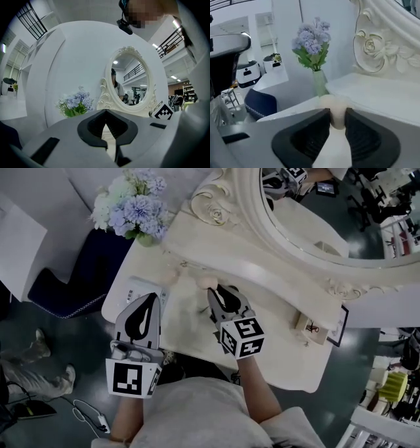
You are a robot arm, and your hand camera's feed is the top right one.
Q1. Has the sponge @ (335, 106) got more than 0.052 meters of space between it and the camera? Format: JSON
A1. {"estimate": true}

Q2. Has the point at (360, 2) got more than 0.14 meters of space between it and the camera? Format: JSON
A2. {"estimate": true}

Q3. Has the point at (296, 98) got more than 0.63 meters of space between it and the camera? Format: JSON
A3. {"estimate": true}

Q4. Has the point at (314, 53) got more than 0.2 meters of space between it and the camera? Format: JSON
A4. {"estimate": true}

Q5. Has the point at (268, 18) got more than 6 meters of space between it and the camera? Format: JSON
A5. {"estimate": false}

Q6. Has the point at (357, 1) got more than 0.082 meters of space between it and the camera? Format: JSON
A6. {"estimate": true}

